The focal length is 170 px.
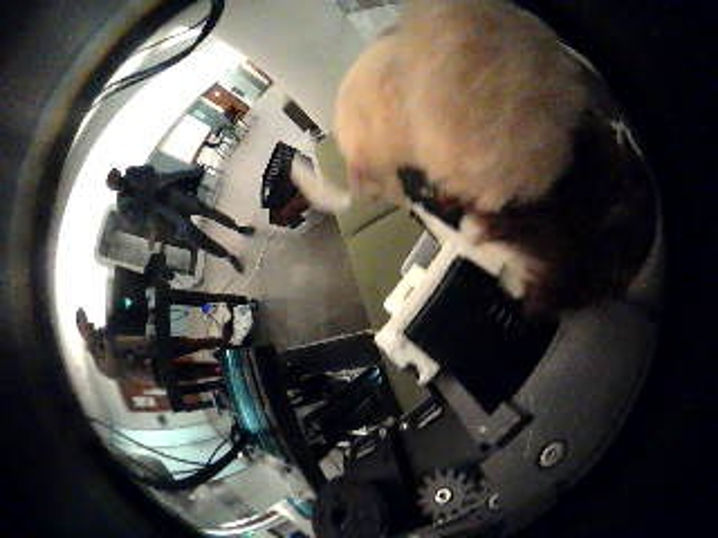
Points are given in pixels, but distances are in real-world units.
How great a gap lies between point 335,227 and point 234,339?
45.25 inches

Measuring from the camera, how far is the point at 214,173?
374.8 centimetres

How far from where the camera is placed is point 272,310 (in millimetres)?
1326

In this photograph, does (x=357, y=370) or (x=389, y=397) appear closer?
(x=389, y=397)

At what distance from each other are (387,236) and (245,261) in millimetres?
1793

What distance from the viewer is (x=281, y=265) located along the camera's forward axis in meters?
1.37

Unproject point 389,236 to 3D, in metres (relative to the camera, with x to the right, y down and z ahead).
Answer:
(0.093, -0.077, 0.466)

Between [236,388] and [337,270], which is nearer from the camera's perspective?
[236,388]

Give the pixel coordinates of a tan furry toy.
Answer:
(483, 110)

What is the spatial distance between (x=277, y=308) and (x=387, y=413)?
45.05 inches

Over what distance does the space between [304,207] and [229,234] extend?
1878 mm

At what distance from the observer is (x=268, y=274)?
1440 millimetres

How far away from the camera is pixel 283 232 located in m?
1.45

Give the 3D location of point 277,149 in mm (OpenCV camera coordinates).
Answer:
(-519, -759, 919)

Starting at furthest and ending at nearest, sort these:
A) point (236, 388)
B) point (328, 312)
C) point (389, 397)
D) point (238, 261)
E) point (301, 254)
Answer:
point (238, 261) → point (301, 254) → point (328, 312) → point (389, 397) → point (236, 388)

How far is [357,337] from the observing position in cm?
57.8

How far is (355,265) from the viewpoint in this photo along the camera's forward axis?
0.50 meters

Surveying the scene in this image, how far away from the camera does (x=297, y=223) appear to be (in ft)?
3.58
